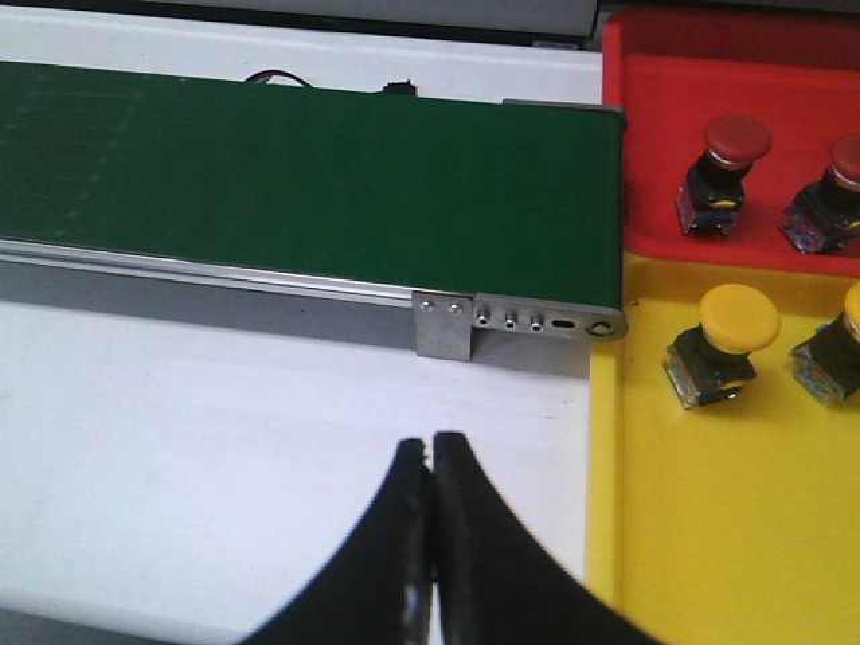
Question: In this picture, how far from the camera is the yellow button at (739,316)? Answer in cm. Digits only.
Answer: 32.3

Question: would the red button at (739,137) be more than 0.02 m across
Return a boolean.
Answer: True

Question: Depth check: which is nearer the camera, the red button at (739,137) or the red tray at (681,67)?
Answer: red button

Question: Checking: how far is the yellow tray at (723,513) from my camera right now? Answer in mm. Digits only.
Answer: 347

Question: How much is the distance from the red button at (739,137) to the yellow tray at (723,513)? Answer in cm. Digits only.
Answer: 21.2

